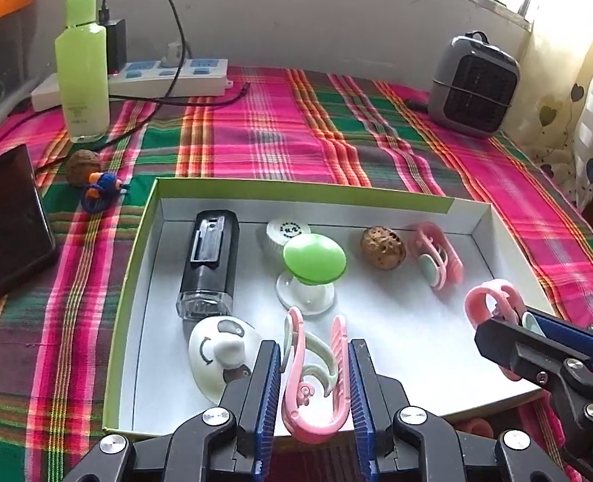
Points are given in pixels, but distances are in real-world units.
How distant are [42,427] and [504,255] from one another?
0.31 meters

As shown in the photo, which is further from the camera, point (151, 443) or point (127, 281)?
point (127, 281)

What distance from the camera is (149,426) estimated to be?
0.13 metres

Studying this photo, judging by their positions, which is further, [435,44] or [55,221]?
[435,44]

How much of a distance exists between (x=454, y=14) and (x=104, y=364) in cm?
71.9

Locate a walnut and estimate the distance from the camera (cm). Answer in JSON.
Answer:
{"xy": [383, 247], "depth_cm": 20.0}

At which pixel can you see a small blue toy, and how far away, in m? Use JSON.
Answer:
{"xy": [101, 191], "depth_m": 0.213}

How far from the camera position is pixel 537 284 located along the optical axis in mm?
184

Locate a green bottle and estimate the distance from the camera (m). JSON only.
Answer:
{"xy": [82, 69], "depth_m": 0.228}

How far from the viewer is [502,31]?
52.1 cm

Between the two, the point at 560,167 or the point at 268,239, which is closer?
the point at 268,239

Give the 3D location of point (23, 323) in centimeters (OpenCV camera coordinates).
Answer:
(-15.9, 4.4, 14.8)

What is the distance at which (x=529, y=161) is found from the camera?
426mm

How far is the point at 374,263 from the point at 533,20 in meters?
0.73

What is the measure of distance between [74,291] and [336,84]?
0.43m

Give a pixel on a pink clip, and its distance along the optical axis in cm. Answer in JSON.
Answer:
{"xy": [438, 258], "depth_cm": 20.8}

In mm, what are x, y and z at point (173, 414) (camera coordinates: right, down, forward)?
(-57, 78, 135)

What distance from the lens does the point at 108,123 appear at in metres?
0.29

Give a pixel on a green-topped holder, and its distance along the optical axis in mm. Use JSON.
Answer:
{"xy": [312, 264], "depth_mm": 170}

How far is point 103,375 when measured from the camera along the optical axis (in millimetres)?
141

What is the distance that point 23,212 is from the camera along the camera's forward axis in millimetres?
190

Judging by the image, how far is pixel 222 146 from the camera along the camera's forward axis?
0.951 feet

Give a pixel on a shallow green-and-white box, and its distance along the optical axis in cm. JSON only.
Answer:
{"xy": [134, 275], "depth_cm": 15.3}
